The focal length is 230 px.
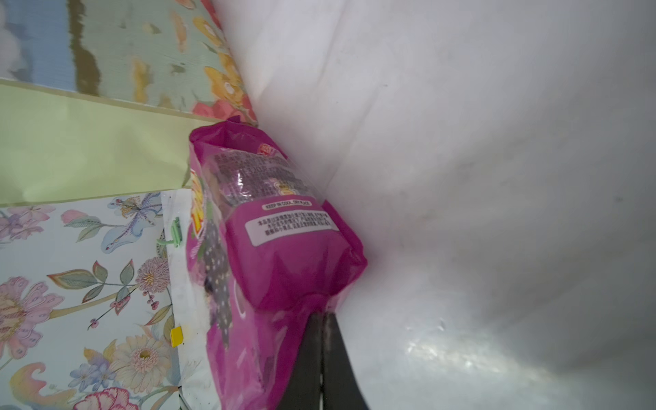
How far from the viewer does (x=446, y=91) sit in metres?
0.100

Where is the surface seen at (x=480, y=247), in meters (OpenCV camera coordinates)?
(0.067, 0.021, 0.095)

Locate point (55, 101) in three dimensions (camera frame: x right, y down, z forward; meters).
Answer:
(-0.167, -0.055, 0.145)

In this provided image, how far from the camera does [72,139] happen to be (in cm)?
16.1

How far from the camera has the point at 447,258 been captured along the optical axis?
0.343 ft

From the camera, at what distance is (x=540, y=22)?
7.8 cm

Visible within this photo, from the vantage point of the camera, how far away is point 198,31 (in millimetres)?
224

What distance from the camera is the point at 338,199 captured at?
15.2 cm

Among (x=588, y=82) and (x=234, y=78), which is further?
(x=234, y=78)

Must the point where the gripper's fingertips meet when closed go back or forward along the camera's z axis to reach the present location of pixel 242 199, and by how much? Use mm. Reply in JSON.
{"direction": "forward", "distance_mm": 23}

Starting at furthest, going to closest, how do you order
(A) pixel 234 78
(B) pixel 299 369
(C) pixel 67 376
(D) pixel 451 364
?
(C) pixel 67 376 → (A) pixel 234 78 → (D) pixel 451 364 → (B) pixel 299 369

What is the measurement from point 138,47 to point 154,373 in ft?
2.400

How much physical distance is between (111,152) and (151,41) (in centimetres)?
9.0

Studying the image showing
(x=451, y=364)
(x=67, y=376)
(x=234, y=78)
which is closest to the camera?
(x=451, y=364)

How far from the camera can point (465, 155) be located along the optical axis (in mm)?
97

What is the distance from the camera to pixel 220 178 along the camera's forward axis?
0.416ft

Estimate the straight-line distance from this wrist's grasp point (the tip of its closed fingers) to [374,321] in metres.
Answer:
0.056

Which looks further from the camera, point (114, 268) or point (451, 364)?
point (114, 268)

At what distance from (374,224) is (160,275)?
728mm

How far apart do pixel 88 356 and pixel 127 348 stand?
7.0 cm

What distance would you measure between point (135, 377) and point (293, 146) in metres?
0.735

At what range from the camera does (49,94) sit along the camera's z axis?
0.142m

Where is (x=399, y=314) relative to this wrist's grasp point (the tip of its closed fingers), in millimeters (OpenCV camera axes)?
(44, 10, 29)

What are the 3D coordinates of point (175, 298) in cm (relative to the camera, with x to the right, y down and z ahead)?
(-35.5, 24.0, 56.6)

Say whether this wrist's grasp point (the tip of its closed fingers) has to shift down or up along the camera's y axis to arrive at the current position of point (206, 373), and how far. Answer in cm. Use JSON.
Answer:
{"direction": "down", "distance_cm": 24.3}
